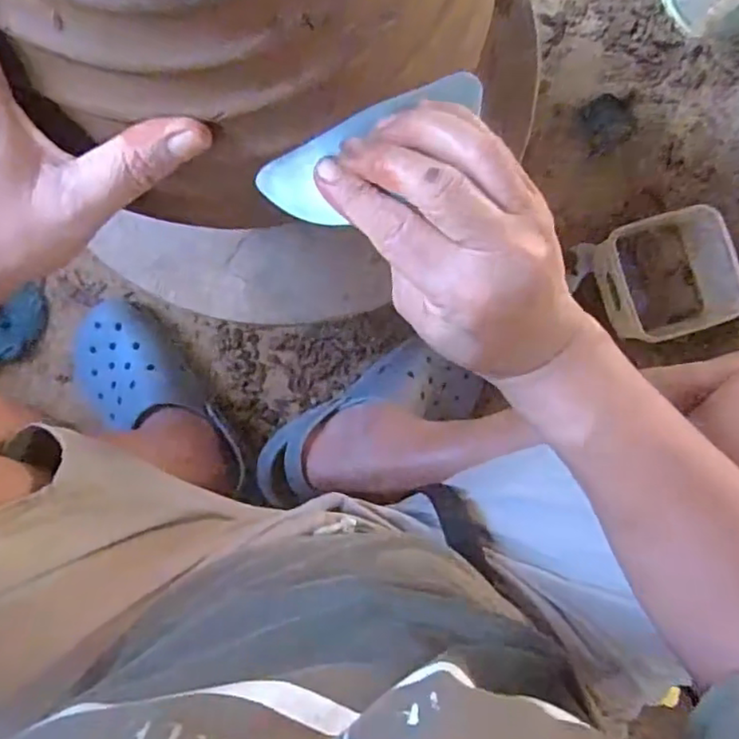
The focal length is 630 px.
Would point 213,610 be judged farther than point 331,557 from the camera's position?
No

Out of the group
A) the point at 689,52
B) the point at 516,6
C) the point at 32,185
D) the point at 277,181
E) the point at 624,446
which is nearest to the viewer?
the point at 32,185

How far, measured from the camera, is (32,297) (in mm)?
759

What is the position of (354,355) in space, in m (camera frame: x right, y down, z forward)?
(-0.016, -0.018, 0.749)

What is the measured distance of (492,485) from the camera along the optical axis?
51.8 cm

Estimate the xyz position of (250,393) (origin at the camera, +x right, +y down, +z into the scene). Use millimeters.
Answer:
(-140, 26, 764)

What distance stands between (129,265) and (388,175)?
30.4 centimetres

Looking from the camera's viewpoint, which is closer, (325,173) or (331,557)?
(325,173)

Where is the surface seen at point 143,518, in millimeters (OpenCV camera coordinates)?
(-156, 102, 458)

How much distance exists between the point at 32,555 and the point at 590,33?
774 millimetres

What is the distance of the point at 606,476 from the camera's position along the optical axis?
0.330 meters

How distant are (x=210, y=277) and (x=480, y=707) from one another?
34.0 cm

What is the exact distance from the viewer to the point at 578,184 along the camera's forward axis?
2.426 ft

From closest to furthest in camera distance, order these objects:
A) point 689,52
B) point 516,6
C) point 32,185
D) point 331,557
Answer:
point 32,185 → point 331,557 → point 516,6 → point 689,52

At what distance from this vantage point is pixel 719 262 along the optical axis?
26.87 inches

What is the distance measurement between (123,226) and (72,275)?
326 millimetres

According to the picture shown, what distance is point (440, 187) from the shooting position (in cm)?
24.9

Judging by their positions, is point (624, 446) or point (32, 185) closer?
point (32, 185)

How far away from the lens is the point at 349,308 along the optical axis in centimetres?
49.1

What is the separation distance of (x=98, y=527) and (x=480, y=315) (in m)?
0.303

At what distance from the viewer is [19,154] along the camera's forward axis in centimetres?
24.8

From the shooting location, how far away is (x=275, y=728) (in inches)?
10.55

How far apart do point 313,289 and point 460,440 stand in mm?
207
